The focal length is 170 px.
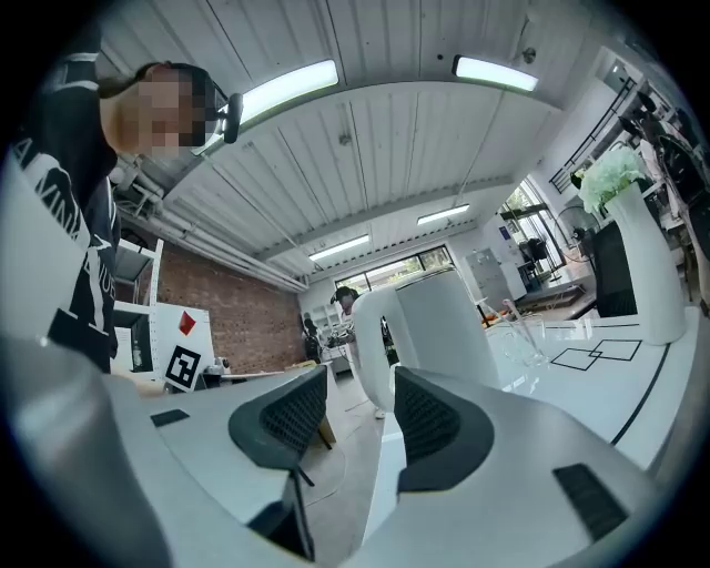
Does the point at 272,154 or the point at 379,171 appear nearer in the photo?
the point at 272,154

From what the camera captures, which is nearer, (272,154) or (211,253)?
(272,154)

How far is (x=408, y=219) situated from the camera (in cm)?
345.8

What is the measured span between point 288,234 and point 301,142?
1.68 meters

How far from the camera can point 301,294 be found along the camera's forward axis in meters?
4.65

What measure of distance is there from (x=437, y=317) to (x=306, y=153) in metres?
2.15

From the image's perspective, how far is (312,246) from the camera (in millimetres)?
3465

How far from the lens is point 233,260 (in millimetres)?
2247

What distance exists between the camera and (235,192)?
1.64 metres

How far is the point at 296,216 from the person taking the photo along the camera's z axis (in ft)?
8.10

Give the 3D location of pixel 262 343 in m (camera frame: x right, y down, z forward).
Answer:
(-1.743, 1.044, 2.679)

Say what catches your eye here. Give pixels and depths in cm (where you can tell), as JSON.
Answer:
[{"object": "clear glass", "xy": [526, 340]}, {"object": "kettle", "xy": [443, 321], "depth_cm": 17.6}]

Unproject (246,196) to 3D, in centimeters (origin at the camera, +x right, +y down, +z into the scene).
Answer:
(-133.4, -105.6, 162.9)

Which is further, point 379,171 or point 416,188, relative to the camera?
point 416,188

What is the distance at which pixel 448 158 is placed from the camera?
2003mm

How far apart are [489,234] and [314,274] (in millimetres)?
5233

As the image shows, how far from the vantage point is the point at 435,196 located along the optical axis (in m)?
2.70

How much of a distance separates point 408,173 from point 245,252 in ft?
10.41
